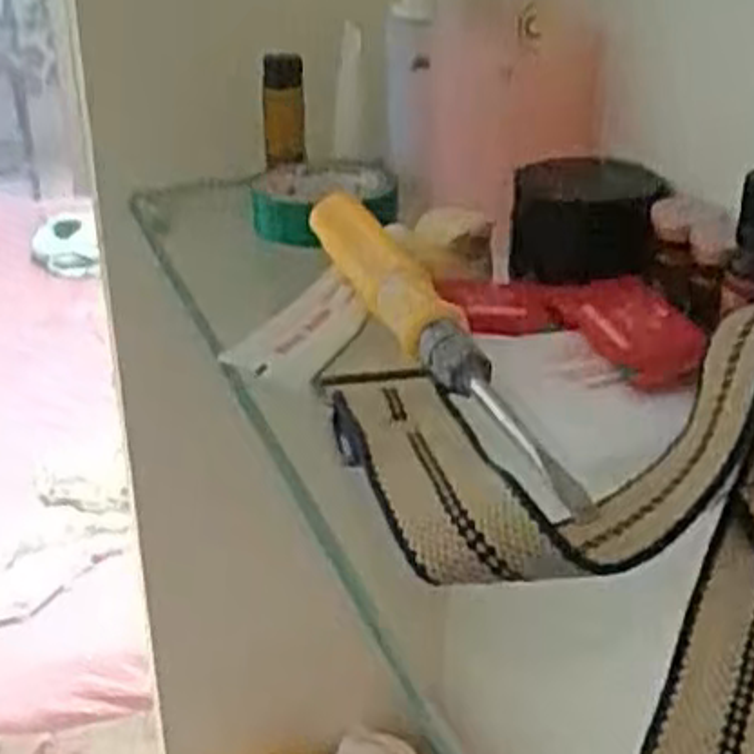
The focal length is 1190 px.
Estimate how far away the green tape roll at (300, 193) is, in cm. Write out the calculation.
Edge pixels: (250, 211), (397, 197)
Actual size: about 6.3 cm
Size in the image = sqrt((397 - 250)^2 + (211 - 197)^2) = 148 px
Depth = focal length * actual size / size in the image = 1190 * 6.3 / 148 = 50.7 cm
